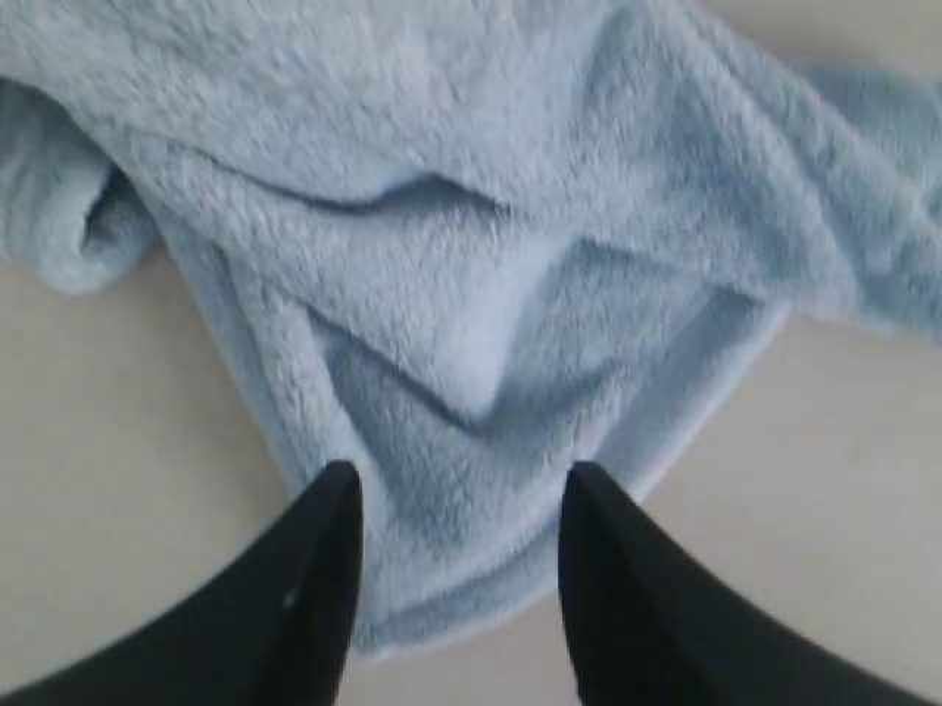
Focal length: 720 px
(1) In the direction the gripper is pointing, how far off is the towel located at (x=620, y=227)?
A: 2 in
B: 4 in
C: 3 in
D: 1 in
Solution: B: 4 in
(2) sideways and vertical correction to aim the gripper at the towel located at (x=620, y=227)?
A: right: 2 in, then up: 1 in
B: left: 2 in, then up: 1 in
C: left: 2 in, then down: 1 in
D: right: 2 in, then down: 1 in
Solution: A: right: 2 in, then up: 1 in
